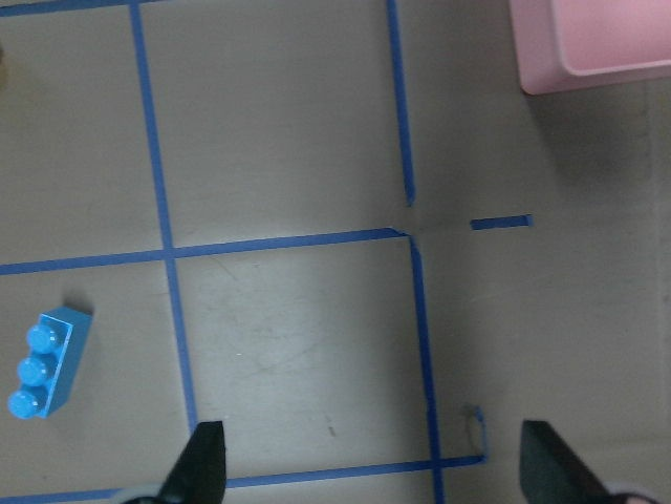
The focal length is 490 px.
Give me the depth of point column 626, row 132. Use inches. 18.5 inches
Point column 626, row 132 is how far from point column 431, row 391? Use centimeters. 31.6 centimeters
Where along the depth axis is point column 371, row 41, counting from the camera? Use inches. 18.1 inches
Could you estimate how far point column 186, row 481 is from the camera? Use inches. 4.4 inches
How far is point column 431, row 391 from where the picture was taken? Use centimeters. 49.1 centimeters
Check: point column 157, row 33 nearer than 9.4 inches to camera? no
